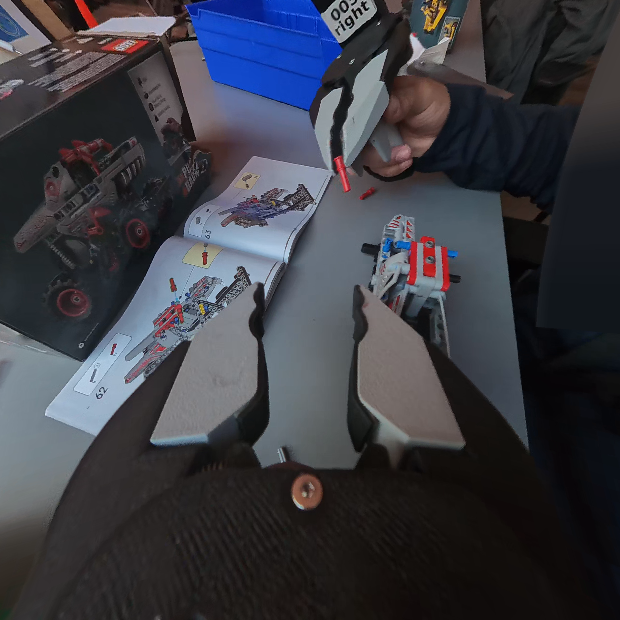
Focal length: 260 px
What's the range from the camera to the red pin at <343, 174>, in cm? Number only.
18.8
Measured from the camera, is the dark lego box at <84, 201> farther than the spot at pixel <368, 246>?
No.
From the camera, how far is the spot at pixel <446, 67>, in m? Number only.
0.569
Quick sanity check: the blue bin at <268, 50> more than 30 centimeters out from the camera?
Yes.
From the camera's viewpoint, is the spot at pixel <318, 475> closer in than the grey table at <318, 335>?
Yes.
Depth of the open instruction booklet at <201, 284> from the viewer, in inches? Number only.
9.8
